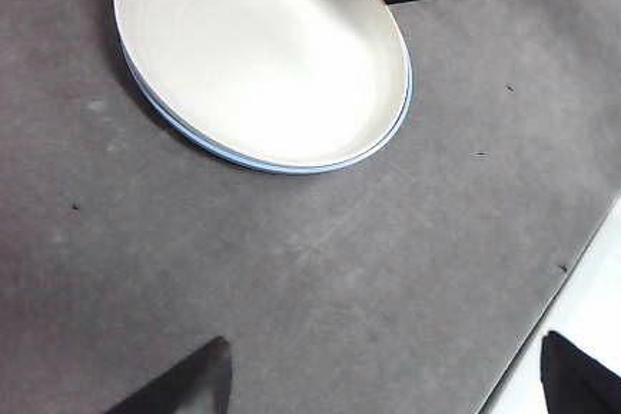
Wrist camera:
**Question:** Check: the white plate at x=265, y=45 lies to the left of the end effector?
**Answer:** yes

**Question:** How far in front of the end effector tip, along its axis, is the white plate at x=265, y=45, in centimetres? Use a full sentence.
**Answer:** The along-axis distance from the fingertips to the white plate at x=265, y=45 works out to 37.2 centimetres.

